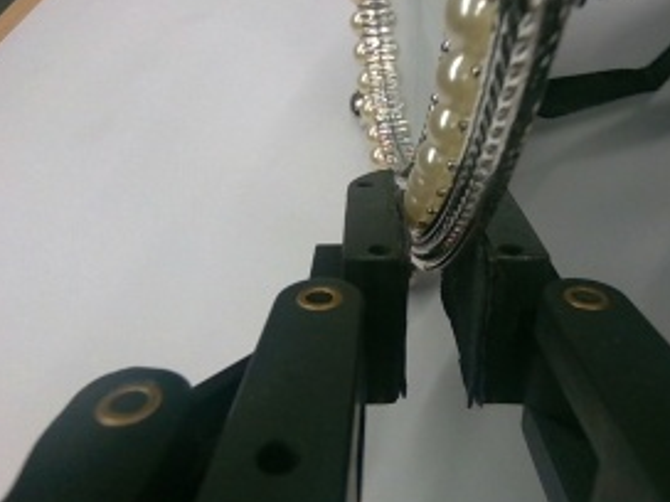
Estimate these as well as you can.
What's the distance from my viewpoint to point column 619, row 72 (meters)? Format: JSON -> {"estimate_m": 0.136}
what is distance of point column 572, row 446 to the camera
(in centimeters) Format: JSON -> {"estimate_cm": 7.1}
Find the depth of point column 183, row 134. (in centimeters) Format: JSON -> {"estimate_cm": 20.7}
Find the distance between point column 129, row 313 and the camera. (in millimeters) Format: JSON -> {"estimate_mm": 174}
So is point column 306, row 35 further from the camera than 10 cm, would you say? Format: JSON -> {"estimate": true}
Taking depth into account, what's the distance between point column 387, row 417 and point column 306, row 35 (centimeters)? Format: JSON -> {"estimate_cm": 14.8}
